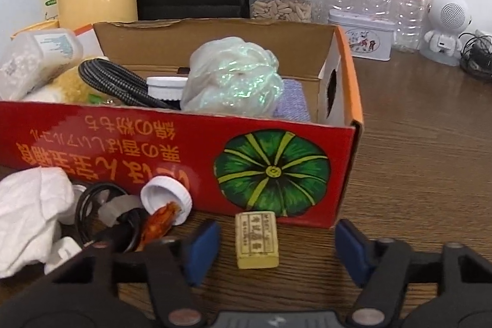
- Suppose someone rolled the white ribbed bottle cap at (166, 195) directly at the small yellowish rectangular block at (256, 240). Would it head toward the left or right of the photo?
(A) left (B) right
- (B) right
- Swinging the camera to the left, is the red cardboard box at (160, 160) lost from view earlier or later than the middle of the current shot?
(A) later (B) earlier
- (A) later
